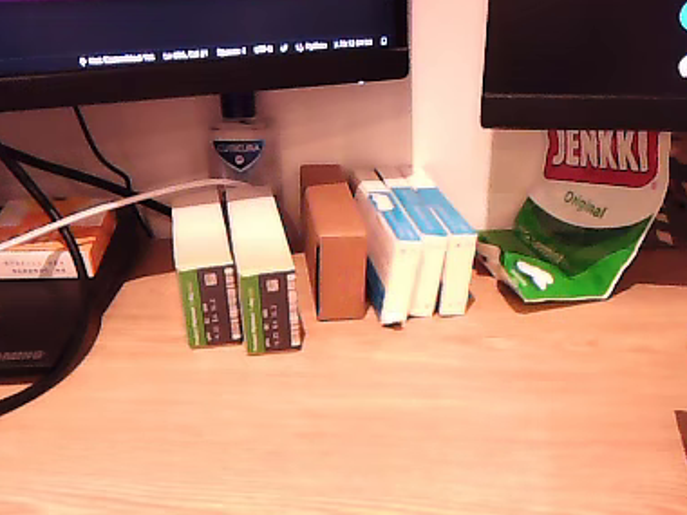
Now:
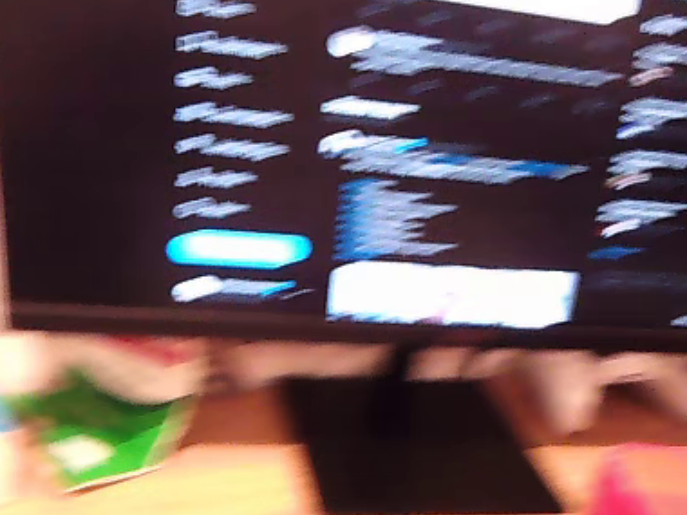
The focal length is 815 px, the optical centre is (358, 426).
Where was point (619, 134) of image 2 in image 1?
out of view
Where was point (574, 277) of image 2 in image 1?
out of view
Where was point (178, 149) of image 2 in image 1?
out of view
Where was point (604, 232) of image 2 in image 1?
out of view
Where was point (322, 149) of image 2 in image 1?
out of view
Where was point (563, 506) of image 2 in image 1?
out of view
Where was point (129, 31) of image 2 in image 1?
out of view
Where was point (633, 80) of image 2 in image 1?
out of view
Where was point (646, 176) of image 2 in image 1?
out of view
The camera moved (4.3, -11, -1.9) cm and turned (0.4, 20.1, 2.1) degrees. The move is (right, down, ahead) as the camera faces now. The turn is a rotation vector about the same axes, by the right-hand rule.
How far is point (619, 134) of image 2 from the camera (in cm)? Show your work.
In image 1: out of view, so can't triangulate
Depth ≈ 46.1 cm
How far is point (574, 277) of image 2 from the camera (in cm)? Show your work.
In image 1: out of view, so can't triangulate
Depth ≈ 50.3 cm
